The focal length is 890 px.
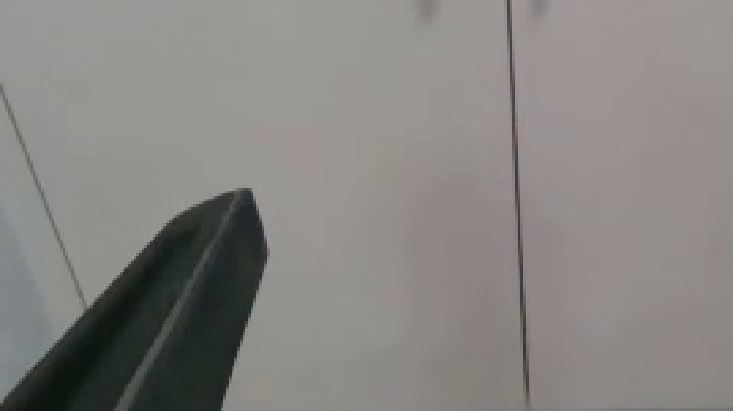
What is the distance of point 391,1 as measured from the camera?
67.2 cm

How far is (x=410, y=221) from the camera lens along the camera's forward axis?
0.773 metres

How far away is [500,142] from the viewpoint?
719mm

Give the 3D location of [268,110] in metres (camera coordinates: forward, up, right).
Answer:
(0.737, 0.075, -0.074)

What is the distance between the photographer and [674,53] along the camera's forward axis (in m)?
0.653

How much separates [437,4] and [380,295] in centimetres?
28.2

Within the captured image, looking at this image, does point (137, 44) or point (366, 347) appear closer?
point (137, 44)

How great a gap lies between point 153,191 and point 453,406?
1.149 ft

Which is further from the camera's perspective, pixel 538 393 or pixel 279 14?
pixel 538 393

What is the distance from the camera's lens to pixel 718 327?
0.786m

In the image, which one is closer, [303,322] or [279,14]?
[279,14]

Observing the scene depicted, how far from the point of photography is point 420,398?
2.913ft

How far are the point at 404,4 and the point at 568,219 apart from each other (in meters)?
0.227

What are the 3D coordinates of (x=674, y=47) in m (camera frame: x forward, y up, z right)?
(0.651, 0.121, 0.233)

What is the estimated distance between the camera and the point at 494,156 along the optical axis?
72.6 centimetres

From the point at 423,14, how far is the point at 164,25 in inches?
7.68

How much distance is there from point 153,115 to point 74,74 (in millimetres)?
64

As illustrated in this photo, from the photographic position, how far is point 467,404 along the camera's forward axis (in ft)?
2.893

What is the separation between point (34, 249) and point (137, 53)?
0.228 m

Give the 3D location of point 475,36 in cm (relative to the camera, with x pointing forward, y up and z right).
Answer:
(67.4, 12.7, 8.4)

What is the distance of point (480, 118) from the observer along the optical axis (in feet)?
2.328
